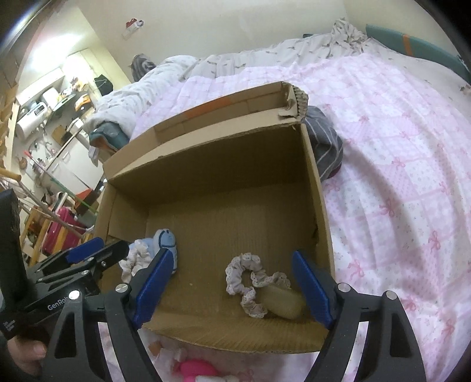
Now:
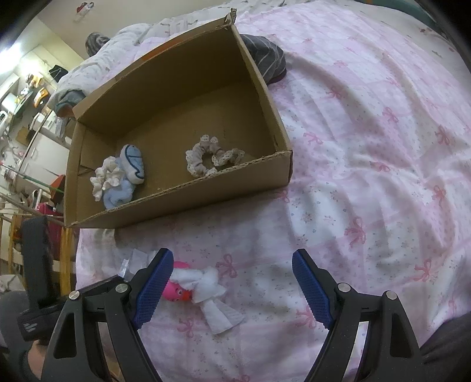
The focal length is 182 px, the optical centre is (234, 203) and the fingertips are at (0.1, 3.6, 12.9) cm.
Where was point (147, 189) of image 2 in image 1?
[177, 279]
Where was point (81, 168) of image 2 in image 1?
[109, 238]
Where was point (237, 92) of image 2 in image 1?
[288, 195]
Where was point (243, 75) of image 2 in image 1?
[299, 176]
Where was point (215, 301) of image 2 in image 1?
out of view
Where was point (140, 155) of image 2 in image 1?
[174, 243]
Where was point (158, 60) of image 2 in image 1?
[211, 145]
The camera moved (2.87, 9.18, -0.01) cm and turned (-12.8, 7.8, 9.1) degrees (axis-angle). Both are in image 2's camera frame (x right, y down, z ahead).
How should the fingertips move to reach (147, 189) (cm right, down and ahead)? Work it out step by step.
In image 1: (177, 279)
Lens distortion: too large to triangulate
Depth by eye ≈ 24.5 cm
Right of the camera ≈ -12.8 cm
Down from the camera ≈ -2.1 cm
From the fingertips = (right, down, depth) − fingertips = (-12.8, -2.1, 24.5) − (0.1, 3.6, 12.9) = (-12.9, -5.7, 11.6) cm
Between the fingers? no
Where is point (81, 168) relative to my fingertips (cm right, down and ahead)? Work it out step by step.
In image 1: (109, 238)
Lens distortion: too large to triangulate
Depth by eye ≈ 20.6 cm
Right of the camera ≈ -23.9 cm
Down from the camera ≈ -5.5 cm
From the fingertips = (right, down, depth) − fingertips = (-23.9, -5.5, 20.6) − (0.1, 3.6, 12.9) = (-24.0, -9.1, 7.7) cm
Between the fingers? no
